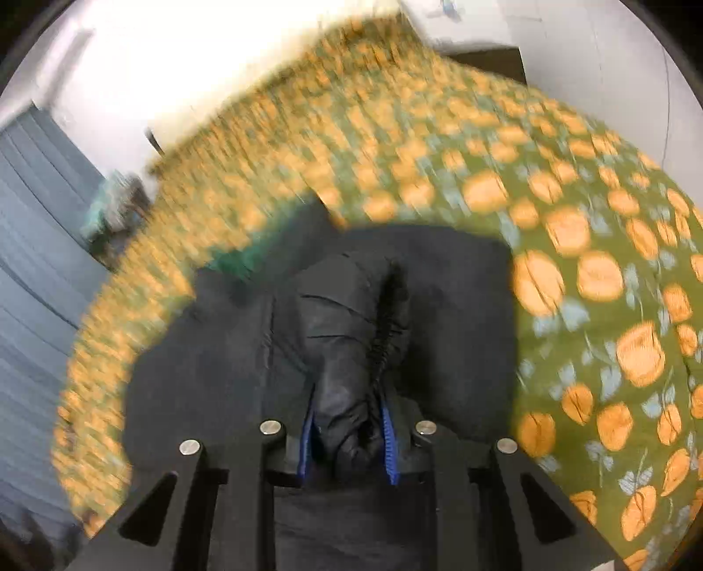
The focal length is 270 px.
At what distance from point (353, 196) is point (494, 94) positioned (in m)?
0.364

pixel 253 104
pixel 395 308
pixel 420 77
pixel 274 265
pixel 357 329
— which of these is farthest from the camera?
pixel 253 104

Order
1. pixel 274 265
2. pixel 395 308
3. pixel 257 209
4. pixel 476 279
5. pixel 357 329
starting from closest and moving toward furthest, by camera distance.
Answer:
pixel 357 329 < pixel 395 308 < pixel 476 279 < pixel 274 265 < pixel 257 209

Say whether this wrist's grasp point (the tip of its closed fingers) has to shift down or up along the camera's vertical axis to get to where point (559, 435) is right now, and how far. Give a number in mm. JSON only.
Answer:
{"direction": "down", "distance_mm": 43}

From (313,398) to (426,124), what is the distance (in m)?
0.446

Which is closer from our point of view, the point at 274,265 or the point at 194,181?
the point at 274,265

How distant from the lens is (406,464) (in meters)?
0.064

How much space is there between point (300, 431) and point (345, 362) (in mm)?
31

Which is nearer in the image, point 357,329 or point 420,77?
point 357,329

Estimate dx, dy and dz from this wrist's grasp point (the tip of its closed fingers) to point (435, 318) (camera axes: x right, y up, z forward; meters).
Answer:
(0.057, 0.027, 0.040)

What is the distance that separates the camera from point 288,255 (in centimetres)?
26.8

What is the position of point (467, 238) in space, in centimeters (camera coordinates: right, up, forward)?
(9.6, 5.1, 19.3)

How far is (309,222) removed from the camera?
0.891 ft

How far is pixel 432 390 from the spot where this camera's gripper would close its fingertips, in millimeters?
54

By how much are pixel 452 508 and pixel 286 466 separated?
0.145ft

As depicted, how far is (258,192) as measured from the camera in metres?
0.503

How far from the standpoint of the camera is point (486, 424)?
12.9cm

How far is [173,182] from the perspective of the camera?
1121 mm

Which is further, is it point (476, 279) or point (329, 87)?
point (329, 87)

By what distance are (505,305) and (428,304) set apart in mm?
56

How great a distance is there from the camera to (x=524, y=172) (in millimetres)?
210

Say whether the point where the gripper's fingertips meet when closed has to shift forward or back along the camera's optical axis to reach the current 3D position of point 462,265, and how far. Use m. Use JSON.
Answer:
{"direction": "forward", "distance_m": 0.054}

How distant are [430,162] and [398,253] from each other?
0.170 meters

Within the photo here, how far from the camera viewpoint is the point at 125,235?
146.0 cm

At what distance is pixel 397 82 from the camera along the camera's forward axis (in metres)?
0.596

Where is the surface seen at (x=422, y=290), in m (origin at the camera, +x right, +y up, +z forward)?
(0.053, 0.009, 0.183)

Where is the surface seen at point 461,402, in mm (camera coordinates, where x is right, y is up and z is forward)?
(66, -56, 138)
